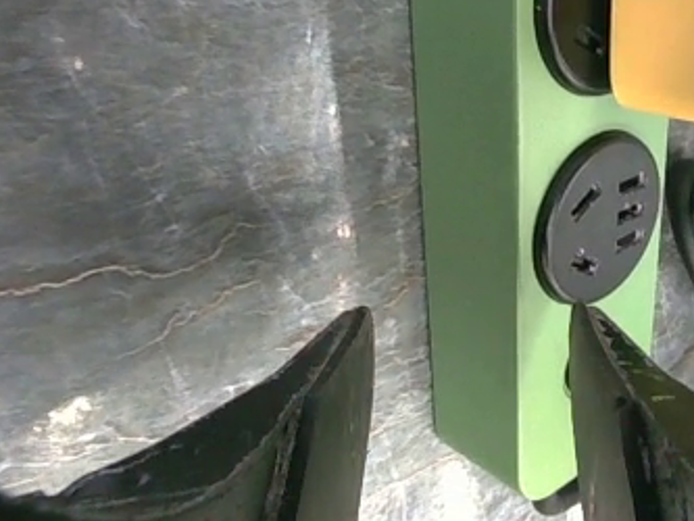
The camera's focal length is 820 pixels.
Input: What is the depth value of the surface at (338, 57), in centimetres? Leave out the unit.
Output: 14.8
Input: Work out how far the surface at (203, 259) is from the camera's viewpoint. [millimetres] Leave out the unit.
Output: 148
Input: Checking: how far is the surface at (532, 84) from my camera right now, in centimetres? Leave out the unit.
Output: 13.8
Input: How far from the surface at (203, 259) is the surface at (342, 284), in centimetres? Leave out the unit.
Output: 3.1
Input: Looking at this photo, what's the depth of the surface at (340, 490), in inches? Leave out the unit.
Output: 4.5
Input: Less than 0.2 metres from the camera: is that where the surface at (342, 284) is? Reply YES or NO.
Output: YES
